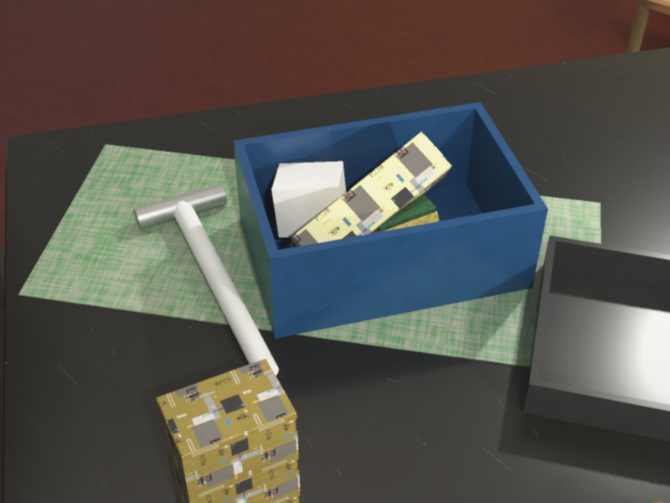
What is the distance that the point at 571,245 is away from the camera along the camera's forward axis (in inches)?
43.60

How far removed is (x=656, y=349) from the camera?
3.443 ft

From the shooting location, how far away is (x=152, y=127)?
1341 mm

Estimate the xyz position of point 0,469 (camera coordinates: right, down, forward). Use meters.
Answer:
(-0.406, 0.265, 1.191)

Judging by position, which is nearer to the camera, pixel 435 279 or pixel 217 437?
pixel 217 437

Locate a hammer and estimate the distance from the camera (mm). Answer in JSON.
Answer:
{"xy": [209, 261], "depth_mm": 1113}

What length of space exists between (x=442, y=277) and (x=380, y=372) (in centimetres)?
12.6

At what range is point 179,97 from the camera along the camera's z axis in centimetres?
269.0

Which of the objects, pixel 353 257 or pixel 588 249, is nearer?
pixel 353 257

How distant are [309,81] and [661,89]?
1.462 meters

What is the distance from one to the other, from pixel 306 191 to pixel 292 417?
378 millimetres

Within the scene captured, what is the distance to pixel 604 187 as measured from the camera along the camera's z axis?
1.251 m

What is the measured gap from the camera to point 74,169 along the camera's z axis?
1.275 meters

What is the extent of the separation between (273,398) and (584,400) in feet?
1.129

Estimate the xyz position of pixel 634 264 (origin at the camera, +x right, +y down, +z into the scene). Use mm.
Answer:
(336, 15, 1104)

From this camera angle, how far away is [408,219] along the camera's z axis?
41.83 inches

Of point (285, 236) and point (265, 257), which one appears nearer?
point (265, 257)

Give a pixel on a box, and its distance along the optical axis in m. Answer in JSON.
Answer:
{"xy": [378, 194], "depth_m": 1.067}

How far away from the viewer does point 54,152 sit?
130.0 cm
